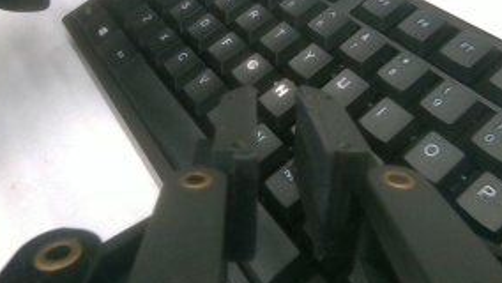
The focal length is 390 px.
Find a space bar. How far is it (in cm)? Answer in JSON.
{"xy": [168, 133], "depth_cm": 15.4}
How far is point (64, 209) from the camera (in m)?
0.166
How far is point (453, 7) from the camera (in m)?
0.178
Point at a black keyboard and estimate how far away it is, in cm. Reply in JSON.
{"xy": [243, 9], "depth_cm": 18.4}
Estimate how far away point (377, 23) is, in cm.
15.7
